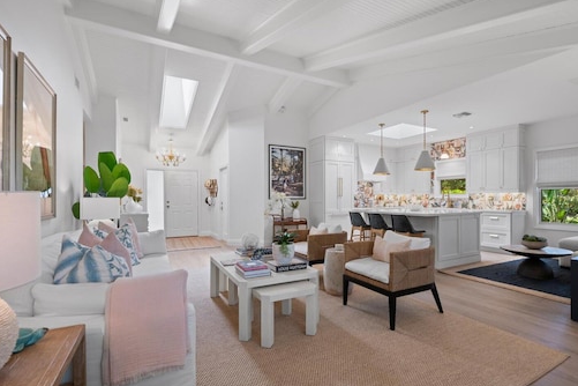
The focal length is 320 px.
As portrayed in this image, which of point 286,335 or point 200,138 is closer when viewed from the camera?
point 286,335

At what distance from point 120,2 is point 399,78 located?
405 centimetres

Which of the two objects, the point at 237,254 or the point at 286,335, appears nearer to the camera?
the point at 286,335

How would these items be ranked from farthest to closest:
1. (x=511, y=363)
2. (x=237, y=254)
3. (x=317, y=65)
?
(x=317, y=65) → (x=237, y=254) → (x=511, y=363)

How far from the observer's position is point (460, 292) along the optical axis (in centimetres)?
367

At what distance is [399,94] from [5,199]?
5.43 metres

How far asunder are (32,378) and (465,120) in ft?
22.0

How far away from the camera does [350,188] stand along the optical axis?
7905 millimetres

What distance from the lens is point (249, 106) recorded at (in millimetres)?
7499

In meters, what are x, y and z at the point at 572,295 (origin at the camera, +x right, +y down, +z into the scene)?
(2.59, 0.93, 2.76)

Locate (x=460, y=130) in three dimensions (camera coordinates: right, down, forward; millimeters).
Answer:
(3676, -1337, 6630)

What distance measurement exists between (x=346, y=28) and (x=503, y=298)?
12.4ft

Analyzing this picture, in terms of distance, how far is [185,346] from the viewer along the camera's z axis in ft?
5.54

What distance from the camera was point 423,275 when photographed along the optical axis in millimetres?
2929

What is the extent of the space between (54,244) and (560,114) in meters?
7.29

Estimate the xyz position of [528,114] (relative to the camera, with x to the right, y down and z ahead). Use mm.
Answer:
(4261, -1379, 5425)

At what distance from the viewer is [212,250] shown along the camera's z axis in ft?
23.2

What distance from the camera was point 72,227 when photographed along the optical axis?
421cm

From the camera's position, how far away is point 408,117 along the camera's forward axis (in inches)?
232

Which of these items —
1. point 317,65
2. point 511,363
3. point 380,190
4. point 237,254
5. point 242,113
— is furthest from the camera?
point 380,190

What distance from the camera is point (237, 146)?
7507 millimetres

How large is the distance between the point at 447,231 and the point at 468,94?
2.10 meters

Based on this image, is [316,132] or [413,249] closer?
[413,249]
